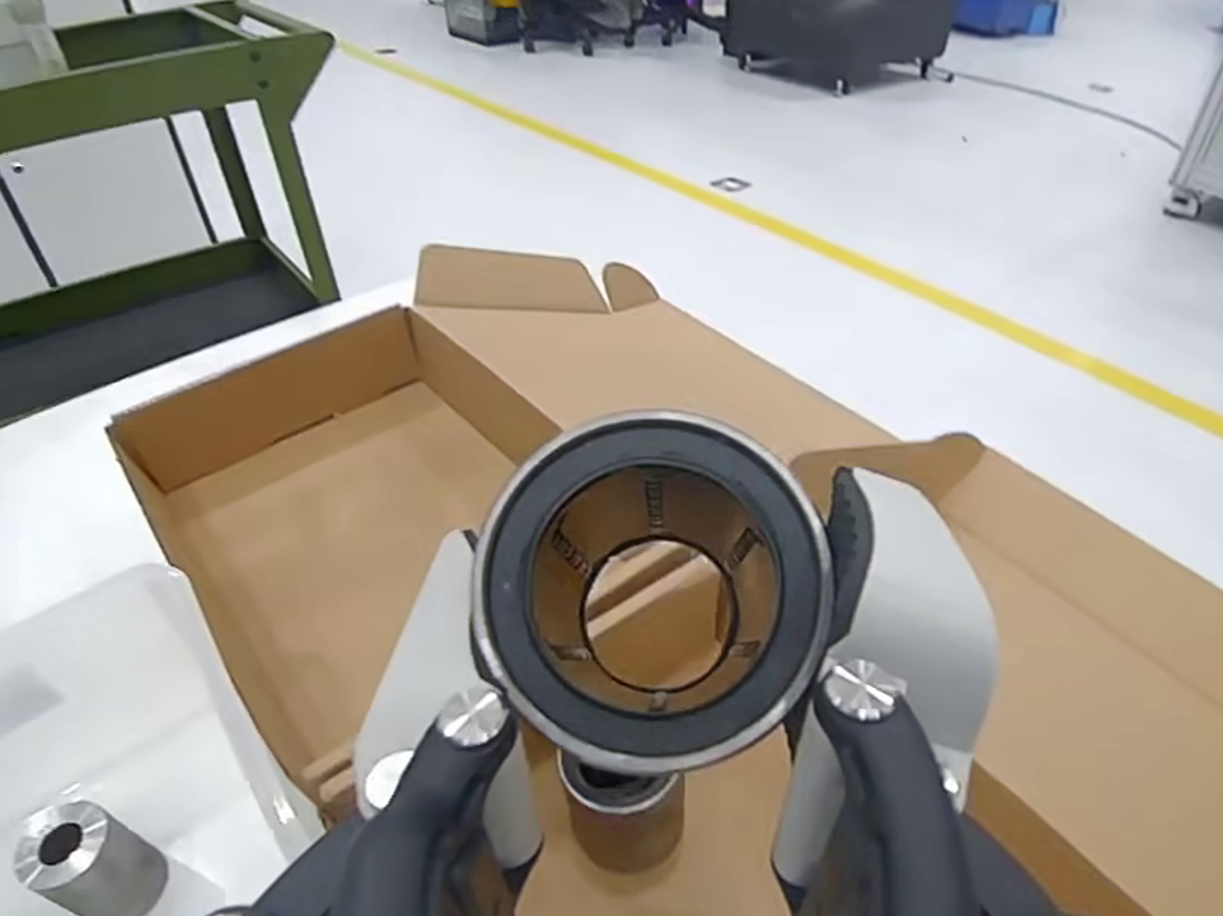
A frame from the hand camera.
If a robot used the green metal cart's position as its estimate of where the black-rimmed cylindrical bearing is, which way would that estimate be off in the image, left or right? left
If the robot turned its wrist camera as little as possible so that the green metal cart ended up dead centre, would it turn left or right? left
Measuring horizontal pixel position from the image's left edge, is the black-rimmed cylindrical bearing farther from that edge than the drilled steel cylinder at x=89, y=862? yes
Sliding the drilled steel cylinder at x=89, y=862 straight sideways out of the frame, which way is the shorter trip, right or left? left
If you set aside whichever of the green metal cart and the drilled steel cylinder at x=89, y=862 is farther from the camera, is the drilled steel cylinder at x=89, y=862 what remains? yes
If paint floods the photo upward from the bottom, does the green metal cart stay clear of it longer than the drilled steel cylinder at x=89, y=862? yes
